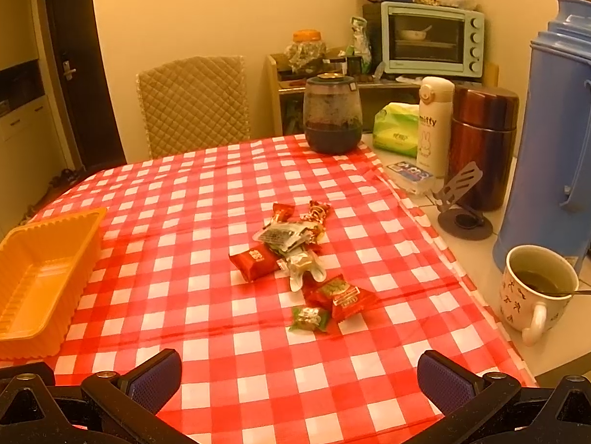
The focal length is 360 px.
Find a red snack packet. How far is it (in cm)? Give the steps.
Position in the image: (258, 261)
Edge pixels: (249, 248), (261, 276)
Apparent size = sqrt((261 - 249)**2 + (276 - 248)**2) = 30 px
Physical size ~ 3.8 cm
Distance = focal length * physical size / apparent size = 360 * 3.8 / 30 = 45.6 cm
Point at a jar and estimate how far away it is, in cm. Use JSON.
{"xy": [331, 101], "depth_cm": 68.3}
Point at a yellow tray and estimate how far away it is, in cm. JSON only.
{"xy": [18, 307], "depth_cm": 43.1}
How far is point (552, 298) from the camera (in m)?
0.29
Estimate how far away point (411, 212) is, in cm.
53.9
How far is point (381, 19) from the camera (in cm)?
111.0
